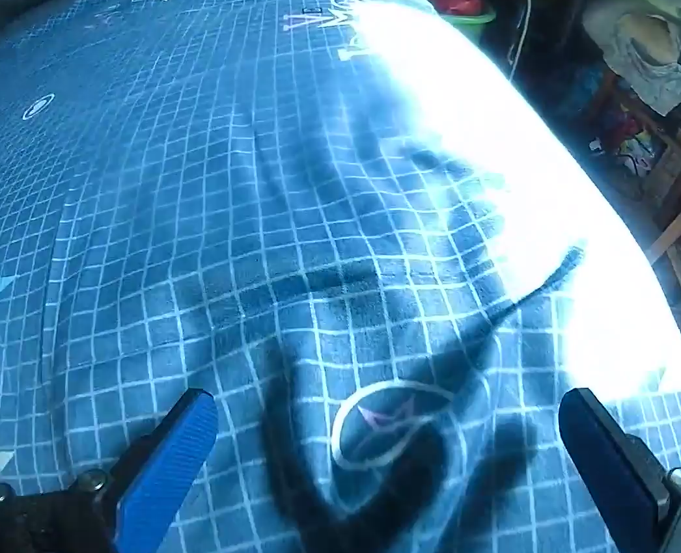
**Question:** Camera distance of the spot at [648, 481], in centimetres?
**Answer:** 5.6

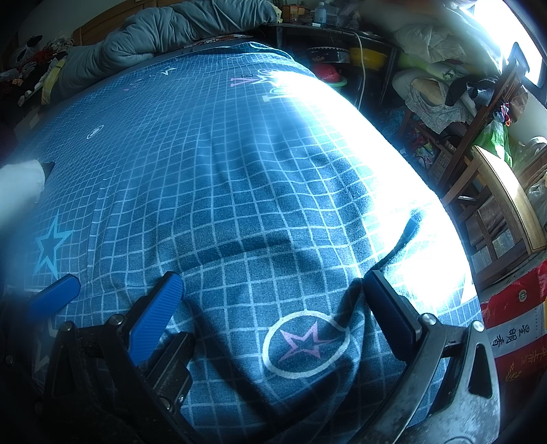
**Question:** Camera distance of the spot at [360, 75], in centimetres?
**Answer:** 93.1

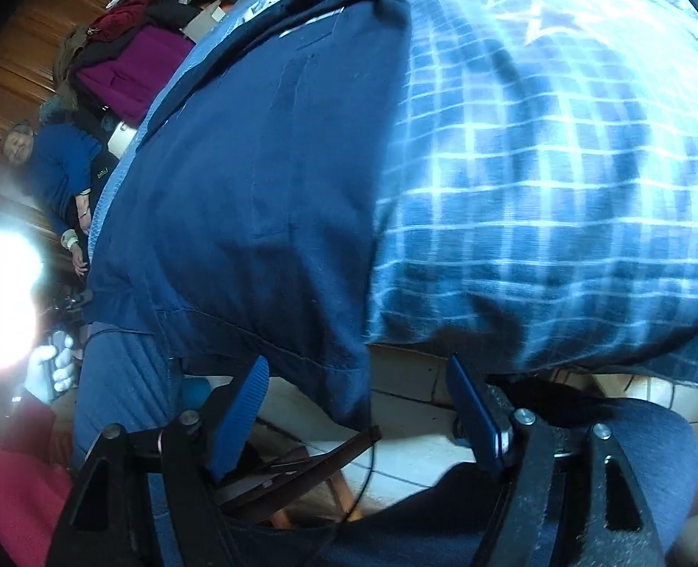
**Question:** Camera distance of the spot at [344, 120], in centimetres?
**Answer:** 12.4

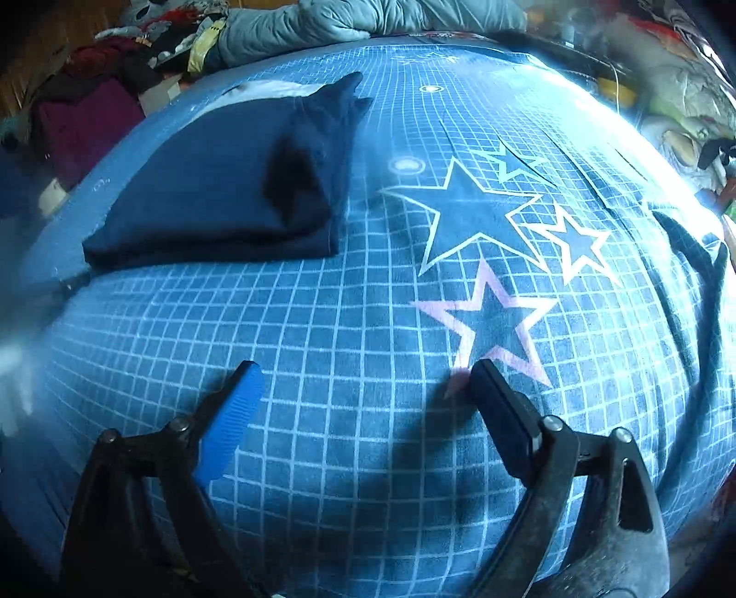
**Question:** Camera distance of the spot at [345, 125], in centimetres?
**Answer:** 23.8

